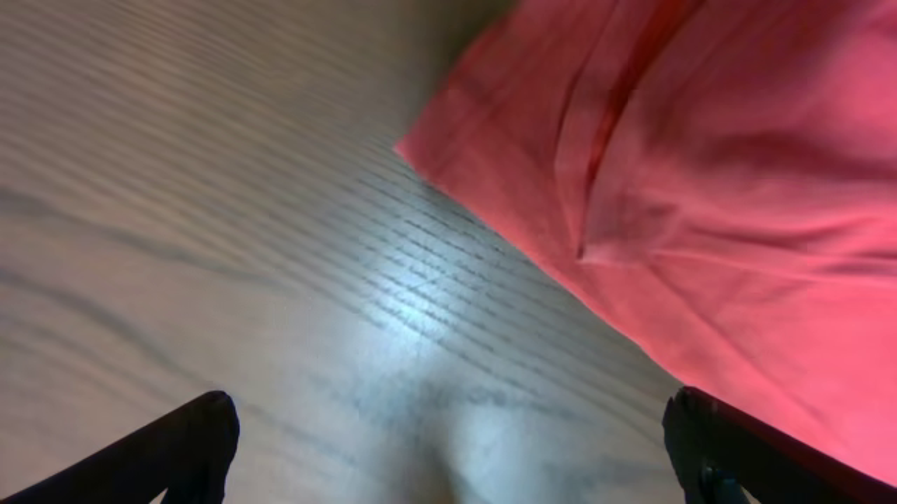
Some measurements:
Which direction, left or right, would you tug the red cloth @ (659, 133) to get it nearer the middle of the image?
[1] left [2] right
Answer: [1] left
To find the red cloth @ (659, 133) in a copy of this photo flipped top-to-bottom, should you look on the right or left?
[1] left [2] right
Answer: [2] right
